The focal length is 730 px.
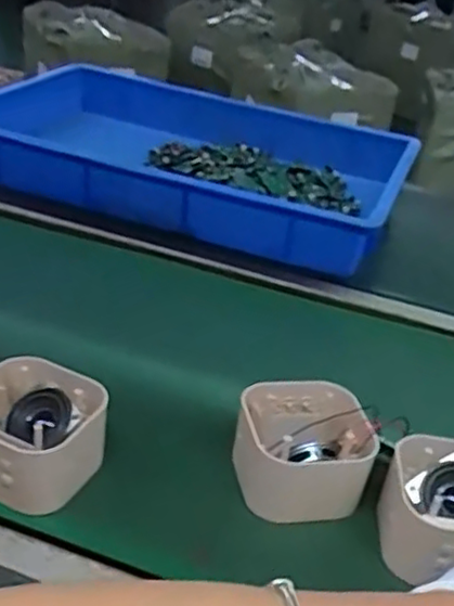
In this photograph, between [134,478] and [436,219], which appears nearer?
[134,478]

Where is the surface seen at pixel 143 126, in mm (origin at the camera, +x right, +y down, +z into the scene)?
(-127, -266, 1128)

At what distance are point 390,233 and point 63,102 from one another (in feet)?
1.62

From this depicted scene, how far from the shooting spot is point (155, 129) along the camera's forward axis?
1.12 meters

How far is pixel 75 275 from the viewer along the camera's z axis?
82.5cm

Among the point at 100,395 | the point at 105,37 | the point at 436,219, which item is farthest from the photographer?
the point at 105,37

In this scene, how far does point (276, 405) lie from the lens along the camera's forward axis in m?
0.55

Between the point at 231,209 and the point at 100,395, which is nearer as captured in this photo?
the point at 100,395

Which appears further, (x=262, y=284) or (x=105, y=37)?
(x=105, y=37)

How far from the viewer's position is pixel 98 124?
1.11 metres

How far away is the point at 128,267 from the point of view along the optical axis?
82.1 centimetres

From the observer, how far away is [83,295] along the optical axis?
0.83 m

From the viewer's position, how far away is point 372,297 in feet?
2.56

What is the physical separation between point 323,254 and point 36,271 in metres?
0.32

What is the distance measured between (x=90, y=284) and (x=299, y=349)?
247 millimetres

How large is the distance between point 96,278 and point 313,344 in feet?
0.83

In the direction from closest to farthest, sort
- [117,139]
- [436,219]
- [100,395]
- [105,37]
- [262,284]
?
[100,395]
[262,284]
[436,219]
[117,139]
[105,37]

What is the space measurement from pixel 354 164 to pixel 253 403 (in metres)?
0.60

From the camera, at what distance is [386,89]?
254.8 cm

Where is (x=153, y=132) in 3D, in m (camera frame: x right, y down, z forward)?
(-0.110, -0.252, 1.111)

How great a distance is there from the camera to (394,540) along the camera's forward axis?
1.551ft

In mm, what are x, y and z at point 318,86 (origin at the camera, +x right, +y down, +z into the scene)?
(307, -729, 2545)

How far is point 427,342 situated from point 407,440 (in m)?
0.25
